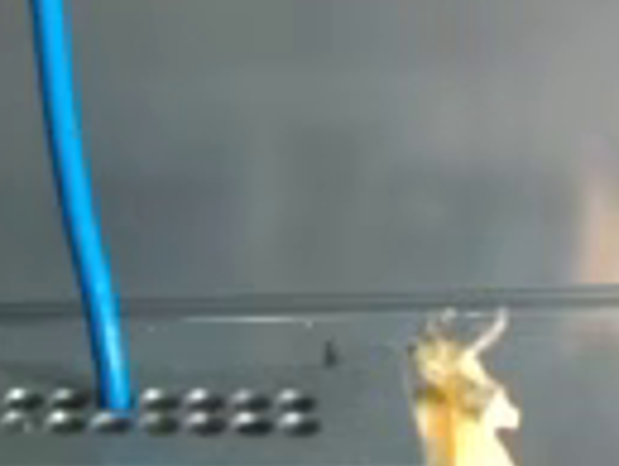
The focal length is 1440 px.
### Give the 3D distance separating the spot at pixel x=45, y=319 and the spot at pixel x=410, y=60. Reply in plain English.
The segment joining the spot at pixel x=45, y=319 and the spot at pixel x=410, y=60 has a length of 8.3 cm.

### how far the spot at pixel x=179, y=223 from the spot at pixel x=429, y=132
Reply in plain English.
Measured point to point, the spot at pixel x=179, y=223 and the spot at pixel x=429, y=132 are 4.8 cm apart.

### Say how far the spot at pixel x=491, y=122 is from the spot at pixel x=165, y=247. Reply in plain English.
From the spot at pixel x=491, y=122 to the spot at pixel x=165, y=247 it is 6.2 cm.

### The spot at pixel x=391, y=309 is how far from the camera? Reply in plain English.
Seen from the camera, the spot at pixel x=391, y=309 lies at a depth of 25.5 cm.

